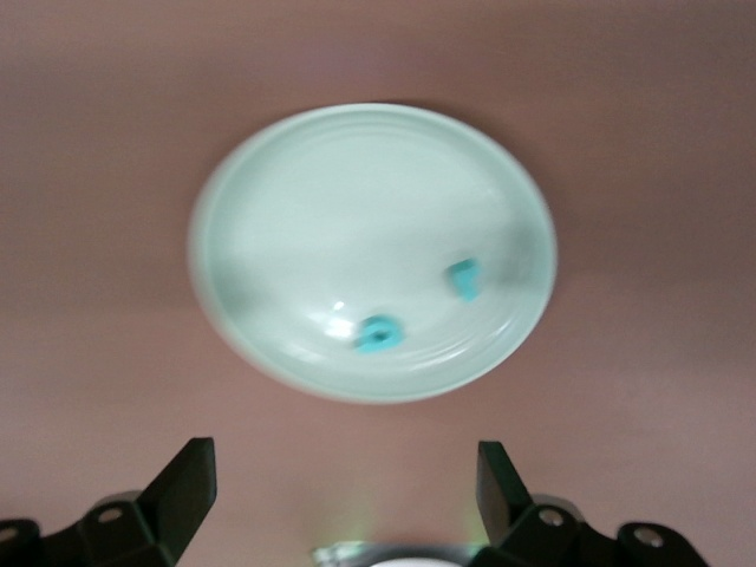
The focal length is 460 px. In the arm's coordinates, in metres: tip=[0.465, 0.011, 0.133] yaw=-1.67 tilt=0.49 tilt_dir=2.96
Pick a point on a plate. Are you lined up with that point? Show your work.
Plate: pixel (373, 245)
Where the gripper would land: (369, 256)
Gap right in the image ≈ 0.003 m
Gap up in the image ≈ 0.008 m
Image right, in the arm's axes = (cos(yaw), sin(yaw)) = (cos(-1.67), sin(-1.67)) = (-0.099, -0.995)
Image up, in the arm's axes = (-sin(yaw), cos(yaw)) = (0.995, -0.099)
Move = gap right · image right + gap up · image up = 0.003 · (-0.099, -0.995) + 0.008 · (0.995, -0.099) = (0.008, -0.004) m
Target = tip + move = (0.465, 0.011) + (0.008, -0.004) = (0.473, 0.007) m
Length of the move = √(0.008² + (-0.004)²) = 0.009 m
Lined up (within 0.02 m)? 0.009 < 0.02, so yes
